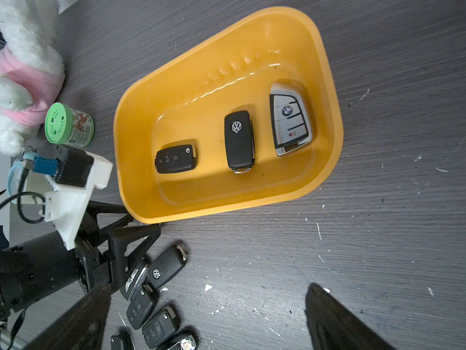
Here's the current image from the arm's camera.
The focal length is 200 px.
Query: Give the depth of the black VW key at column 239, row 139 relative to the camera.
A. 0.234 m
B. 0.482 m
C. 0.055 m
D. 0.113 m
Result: A
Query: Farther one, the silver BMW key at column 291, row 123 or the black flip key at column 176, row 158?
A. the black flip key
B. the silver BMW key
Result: A
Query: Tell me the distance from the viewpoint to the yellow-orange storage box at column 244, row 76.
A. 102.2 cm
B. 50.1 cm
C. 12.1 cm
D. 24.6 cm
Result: D
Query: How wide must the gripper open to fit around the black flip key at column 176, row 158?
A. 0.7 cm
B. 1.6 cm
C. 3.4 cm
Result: C
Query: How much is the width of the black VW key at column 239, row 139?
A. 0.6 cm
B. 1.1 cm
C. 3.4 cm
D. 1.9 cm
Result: C
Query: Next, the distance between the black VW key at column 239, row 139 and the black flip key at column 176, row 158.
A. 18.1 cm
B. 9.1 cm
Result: B
